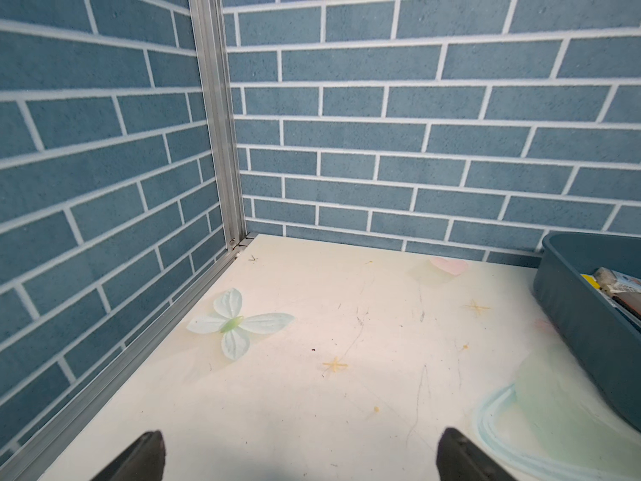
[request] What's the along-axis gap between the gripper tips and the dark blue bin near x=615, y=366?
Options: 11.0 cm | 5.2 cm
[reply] 11.0 cm
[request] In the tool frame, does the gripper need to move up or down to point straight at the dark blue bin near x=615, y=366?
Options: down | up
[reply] down
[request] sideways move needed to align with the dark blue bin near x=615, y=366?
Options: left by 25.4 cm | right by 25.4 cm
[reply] right by 25.4 cm
